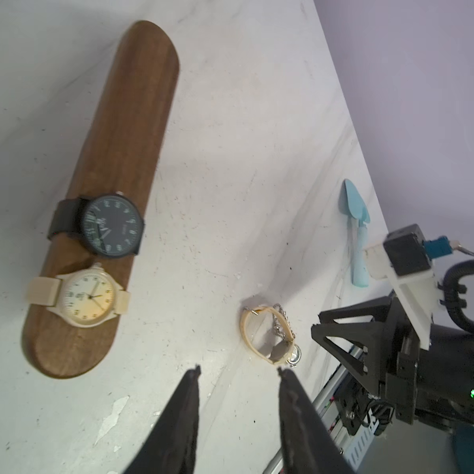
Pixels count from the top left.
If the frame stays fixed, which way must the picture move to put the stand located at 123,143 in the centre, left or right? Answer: right
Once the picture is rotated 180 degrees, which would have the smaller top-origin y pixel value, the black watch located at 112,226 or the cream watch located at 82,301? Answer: the cream watch
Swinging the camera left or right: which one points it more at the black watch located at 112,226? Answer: left
